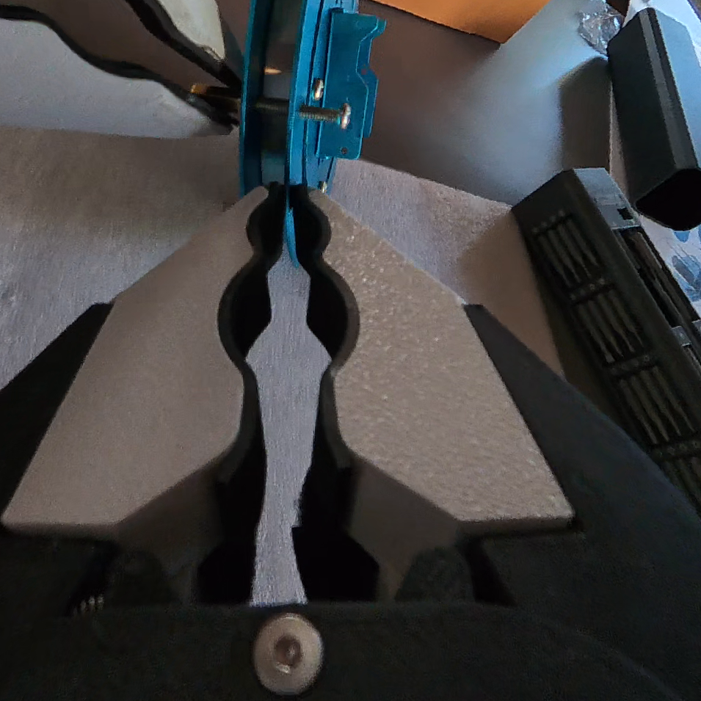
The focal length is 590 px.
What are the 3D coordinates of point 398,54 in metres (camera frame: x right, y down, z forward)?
(0.027, -0.169, 0.315)

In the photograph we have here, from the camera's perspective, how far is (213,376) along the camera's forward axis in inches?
3.27

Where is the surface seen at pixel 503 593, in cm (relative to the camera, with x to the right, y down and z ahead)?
(1.5, 2.3, 6.6)

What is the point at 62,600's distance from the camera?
6.1 cm

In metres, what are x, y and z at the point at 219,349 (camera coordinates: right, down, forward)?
(-0.020, -0.001, 0.087)

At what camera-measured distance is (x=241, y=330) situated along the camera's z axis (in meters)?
0.101

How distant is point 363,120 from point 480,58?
25.0 cm

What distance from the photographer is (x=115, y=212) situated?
187 millimetres

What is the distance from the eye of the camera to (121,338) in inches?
3.44

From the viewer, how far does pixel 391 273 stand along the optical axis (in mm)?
103

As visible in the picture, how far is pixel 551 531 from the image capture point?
7.1cm

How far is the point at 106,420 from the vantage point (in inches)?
3.01

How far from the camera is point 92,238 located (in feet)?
0.589
